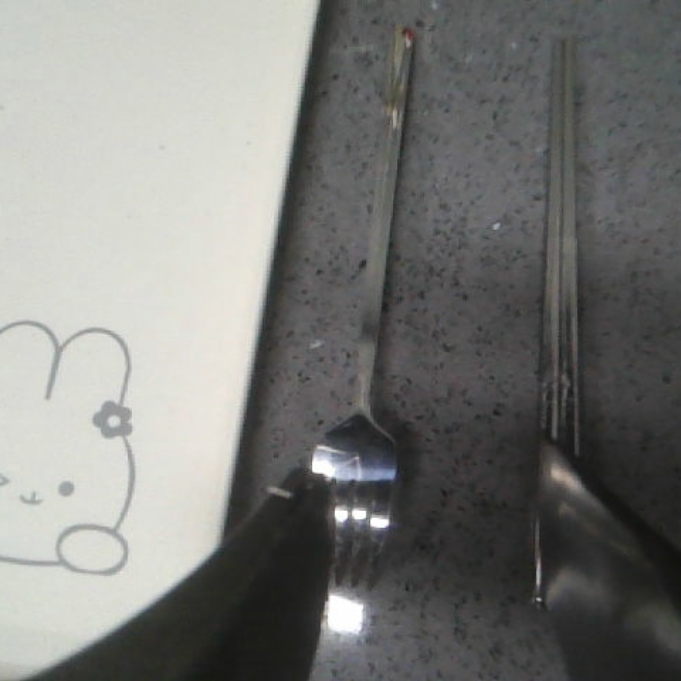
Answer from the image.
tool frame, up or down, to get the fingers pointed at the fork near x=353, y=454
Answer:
down
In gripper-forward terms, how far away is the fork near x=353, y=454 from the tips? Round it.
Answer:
8 cm
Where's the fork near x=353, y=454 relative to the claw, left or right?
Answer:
left
